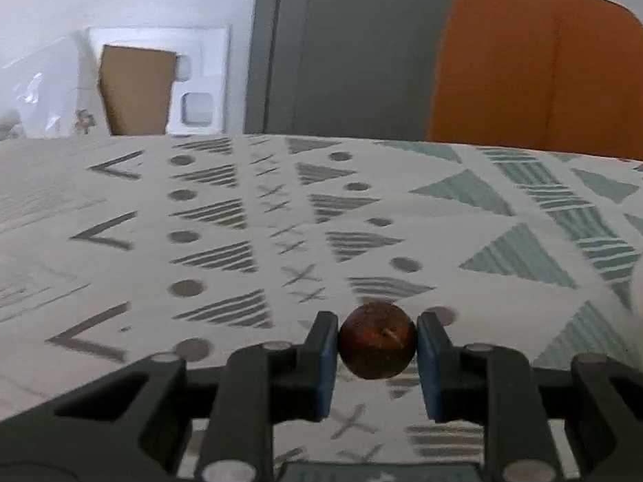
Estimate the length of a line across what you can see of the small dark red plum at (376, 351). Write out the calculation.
True size ≈ 2.2 cm
Endpoints: (376, 300), (376, 380)
Size in the image = 380 − 300 = 80 px
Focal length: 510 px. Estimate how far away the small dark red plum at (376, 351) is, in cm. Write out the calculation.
Distance from the camera = focal length × true size / size in the image = 510 × 2.2 / 80 = 14.0 cm
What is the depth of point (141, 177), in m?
0.34
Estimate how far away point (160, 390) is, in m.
0.08
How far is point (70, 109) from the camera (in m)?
1.23
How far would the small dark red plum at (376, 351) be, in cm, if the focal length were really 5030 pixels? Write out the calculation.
Distance from the camera = focal length × true size / size in the image = 5030 × 2.2 / 80 = 138.3 cm
